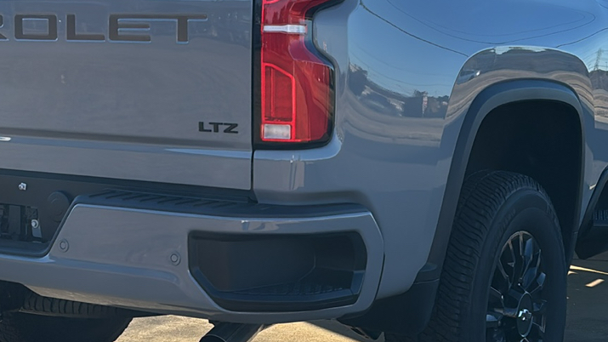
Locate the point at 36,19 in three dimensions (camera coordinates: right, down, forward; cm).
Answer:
(-77, -44, 323)

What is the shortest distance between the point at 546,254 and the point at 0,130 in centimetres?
188

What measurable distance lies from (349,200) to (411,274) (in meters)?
0.37

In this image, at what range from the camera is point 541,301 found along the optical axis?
394 cm

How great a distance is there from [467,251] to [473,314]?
0.19 m

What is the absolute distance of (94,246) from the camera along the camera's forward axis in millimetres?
3009

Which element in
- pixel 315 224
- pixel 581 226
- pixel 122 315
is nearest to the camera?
pixel 315 224

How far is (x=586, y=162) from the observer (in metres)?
4.16

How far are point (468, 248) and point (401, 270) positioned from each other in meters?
0.37

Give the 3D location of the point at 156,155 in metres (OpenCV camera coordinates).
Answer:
(-0.40, -0.04, 3.03)

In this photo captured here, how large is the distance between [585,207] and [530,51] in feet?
2.79

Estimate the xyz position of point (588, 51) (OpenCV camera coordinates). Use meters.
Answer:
(1.06, -0.44, 4.18)

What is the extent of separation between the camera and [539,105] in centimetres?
396

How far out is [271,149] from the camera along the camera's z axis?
2.89 metres

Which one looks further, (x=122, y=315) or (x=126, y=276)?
(x=122, y=315)

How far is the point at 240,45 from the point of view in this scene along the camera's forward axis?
2.89 metres

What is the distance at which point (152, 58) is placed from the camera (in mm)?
3020

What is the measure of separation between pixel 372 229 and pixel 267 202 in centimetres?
30

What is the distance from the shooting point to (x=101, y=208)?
298 cm

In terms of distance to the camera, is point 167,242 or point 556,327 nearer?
point 167,242

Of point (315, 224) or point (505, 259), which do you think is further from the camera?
point (505, 259)

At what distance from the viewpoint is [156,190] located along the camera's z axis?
121 inches

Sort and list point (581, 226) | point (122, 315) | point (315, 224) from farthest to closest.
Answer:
point (581, 226), point (122, 315), point (315, 224)
